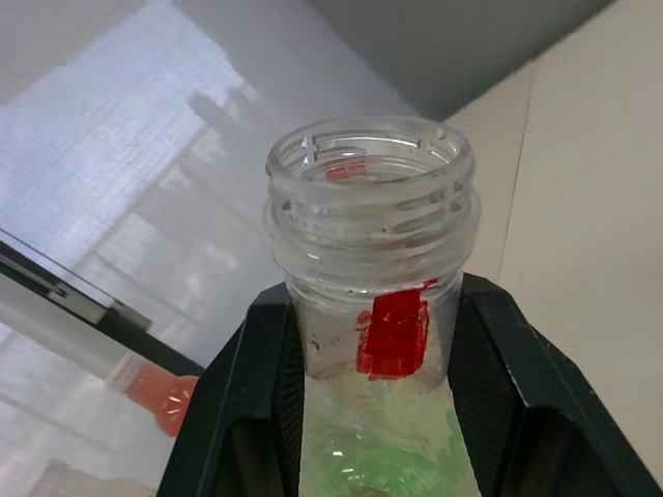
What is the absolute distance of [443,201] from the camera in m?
0.07

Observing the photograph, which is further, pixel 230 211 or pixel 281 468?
pixel 230 211

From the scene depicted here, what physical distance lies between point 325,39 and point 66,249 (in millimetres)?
737

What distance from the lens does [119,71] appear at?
0.73m

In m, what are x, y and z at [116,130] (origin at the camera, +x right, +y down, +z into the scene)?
(-0.375, -0.199, 0.713)

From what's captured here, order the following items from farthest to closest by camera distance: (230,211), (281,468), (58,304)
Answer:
(230,211)
(58,304)
(281,468)

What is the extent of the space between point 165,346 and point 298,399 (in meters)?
0.64

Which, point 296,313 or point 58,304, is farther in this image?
point 58,304

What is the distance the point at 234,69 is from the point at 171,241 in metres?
0.39

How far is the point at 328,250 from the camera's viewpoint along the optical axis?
0.222ft

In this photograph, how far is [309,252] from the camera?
6.9cm

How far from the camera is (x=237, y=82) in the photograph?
84.9cm

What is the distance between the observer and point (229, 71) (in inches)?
33.20

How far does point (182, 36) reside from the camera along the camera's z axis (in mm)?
807

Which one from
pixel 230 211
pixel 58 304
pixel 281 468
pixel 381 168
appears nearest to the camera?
pixel 281 468

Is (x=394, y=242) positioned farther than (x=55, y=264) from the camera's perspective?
No

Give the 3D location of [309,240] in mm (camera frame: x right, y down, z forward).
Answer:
(-4, -1, 68)

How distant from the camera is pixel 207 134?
797 millimetres

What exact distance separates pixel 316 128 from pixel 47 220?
69.9 centimetres

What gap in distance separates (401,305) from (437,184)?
2.1 centimetres

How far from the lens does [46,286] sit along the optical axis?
1.954ft

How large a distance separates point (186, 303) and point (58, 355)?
7.76 inches

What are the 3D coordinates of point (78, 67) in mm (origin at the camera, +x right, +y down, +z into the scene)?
(-436, -305, 701)
